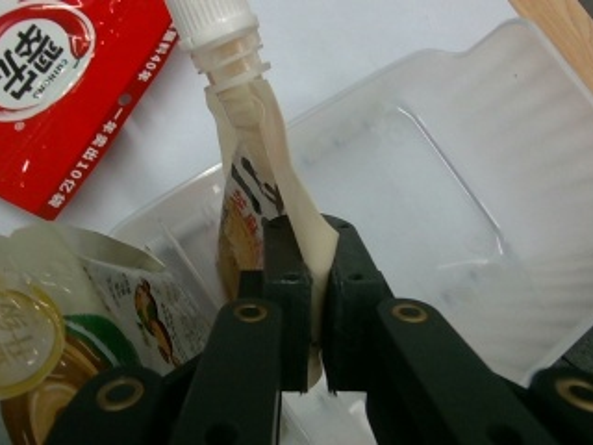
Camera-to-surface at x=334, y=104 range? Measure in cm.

26.8

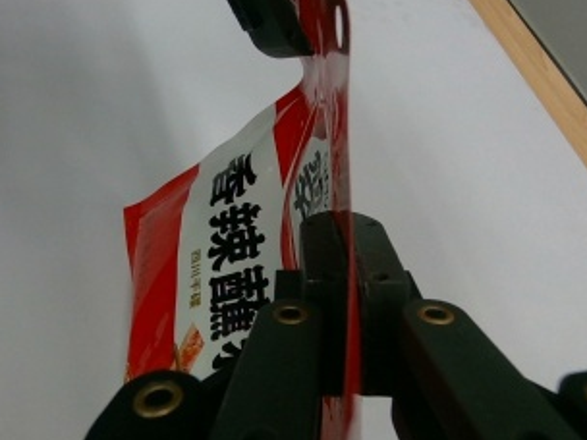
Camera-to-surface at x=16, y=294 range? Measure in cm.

22.7

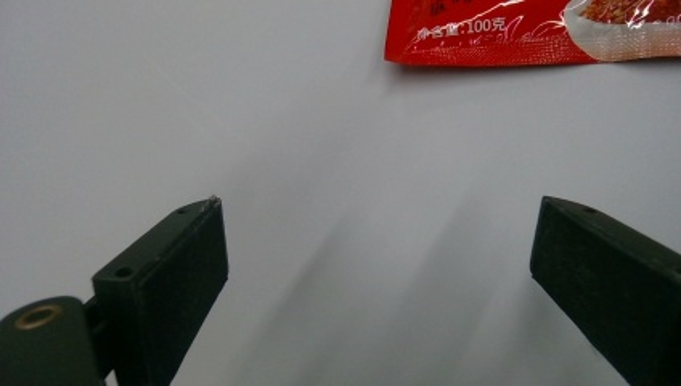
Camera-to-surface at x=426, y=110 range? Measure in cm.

15.3

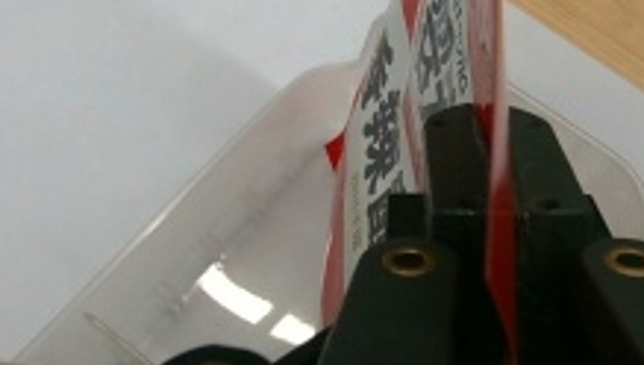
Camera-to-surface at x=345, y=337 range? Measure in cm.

6.3

